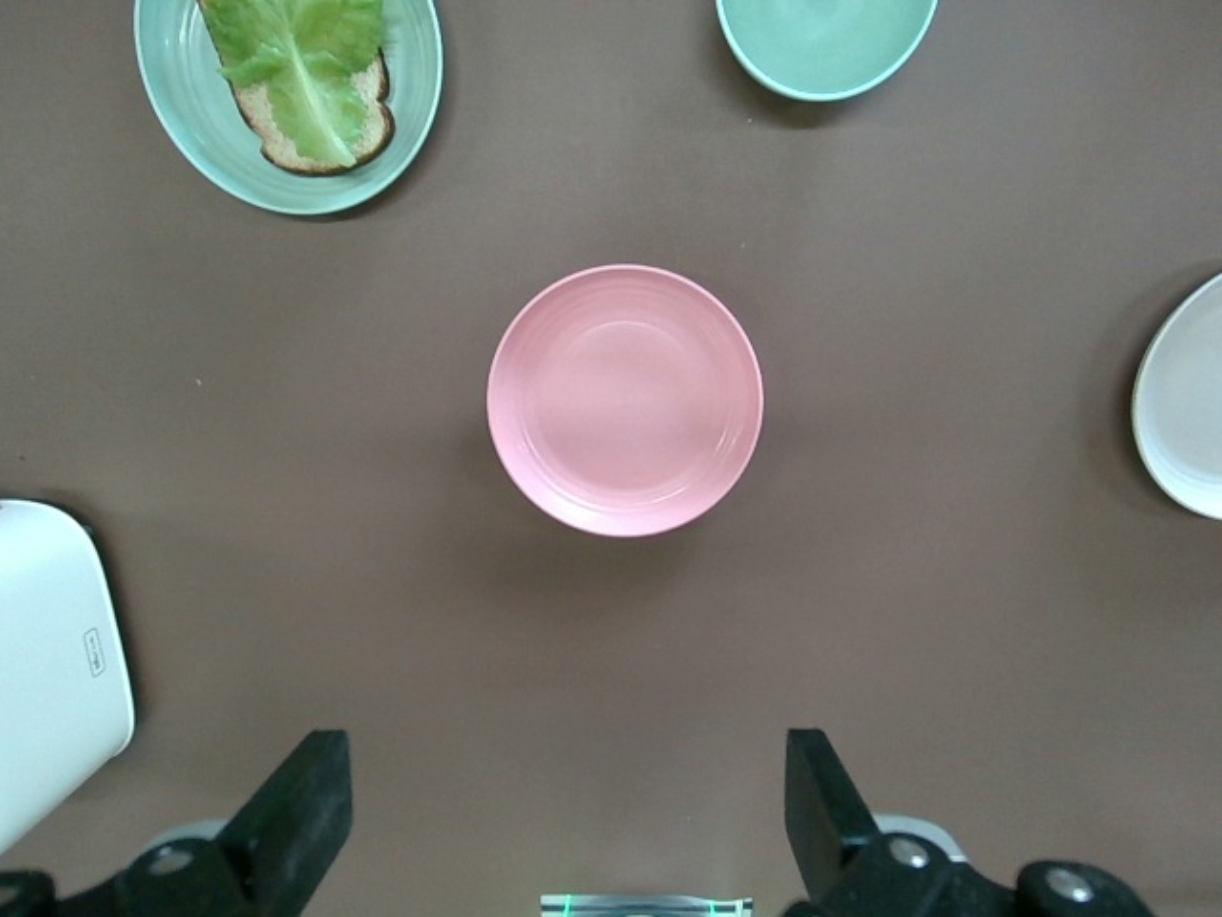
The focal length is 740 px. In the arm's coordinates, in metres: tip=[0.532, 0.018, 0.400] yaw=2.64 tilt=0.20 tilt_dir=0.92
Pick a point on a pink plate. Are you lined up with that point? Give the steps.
Pink plate: at (625, 390)
Where the gripper would land: (617, 396)
Offset right in the image ≈ 0.006 m
Offset up in the image ≈ 0.004 m
Image right, in the arm's axes = (cos(yaw), sin(yaw)) = (cos(2.64), sin(2.64)) = (-0.877, 0.481)
Image up, in the arm's axes = (-sin(yaw), cos(yaw)) = (-0.481, -0.877)
Move = offset right × image right + offset up × image up = 0.006 × (-0.877, 0.481) + 0.004 × (-0.481, -0.877) = (-0.007, -0.001) m
Target = tip + move = (0.532, 0.018) + (-0.007, -0.001) = (0.525, 0.017) m
Length of the move = √((-0.007)² + (-0.001)²) = 0.007 m
Lined up (within 0.02 m)? 0.007 < 0.02, so yes
